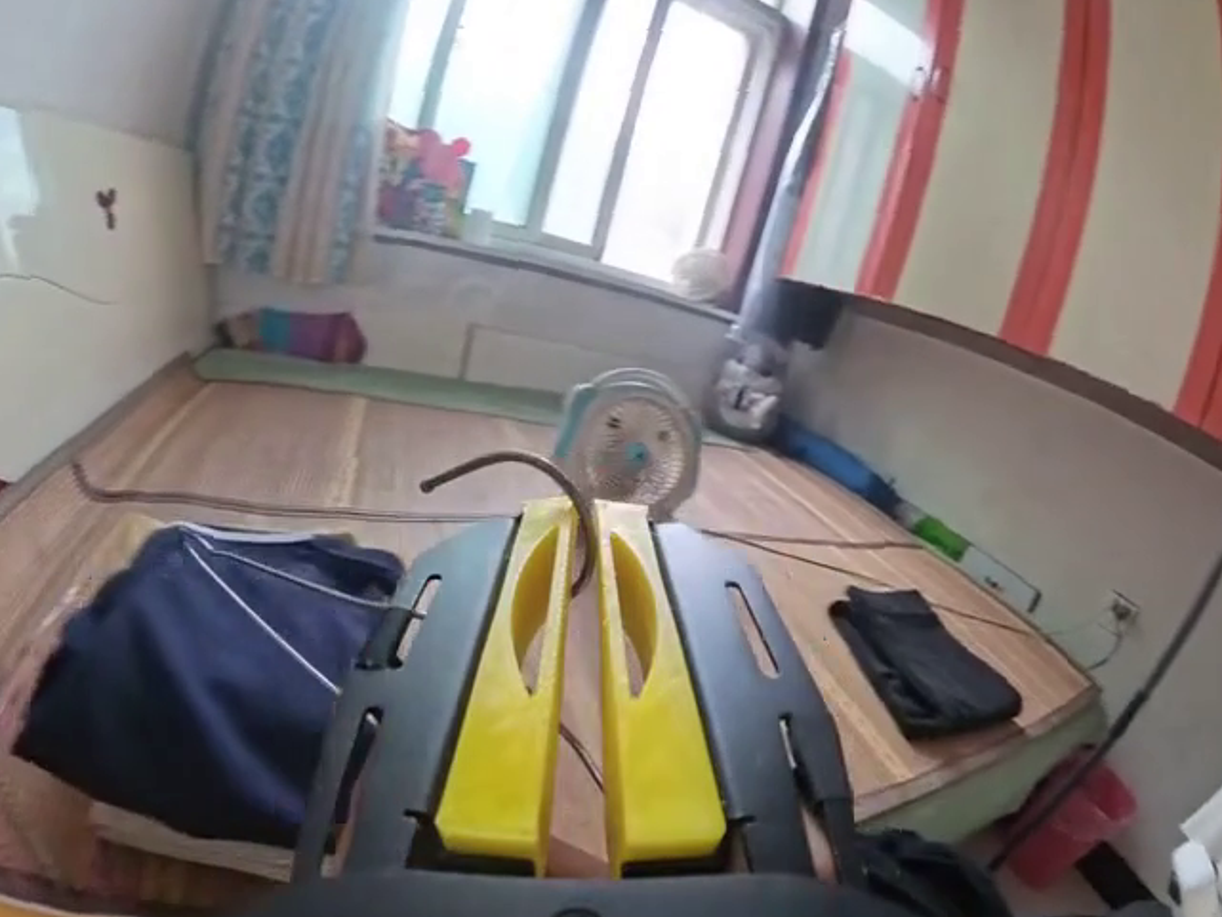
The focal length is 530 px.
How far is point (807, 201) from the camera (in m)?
1.781
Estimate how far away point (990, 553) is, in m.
1.687
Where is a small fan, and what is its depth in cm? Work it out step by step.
Position in the image: (626, 433)
Edges: (563, 416), (697, 459)
Size in pixels = sqrt((697 - 563)**2 + (459 - 416)**2) = 141 px
True size ~ 32.5 cm
Depth = focal length * true size / size in pixels = 530 * 32.5 / 141 = 122.2 cm
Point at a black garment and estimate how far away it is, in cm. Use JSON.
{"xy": [933, 687], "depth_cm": 86.1}
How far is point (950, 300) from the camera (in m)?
1.299
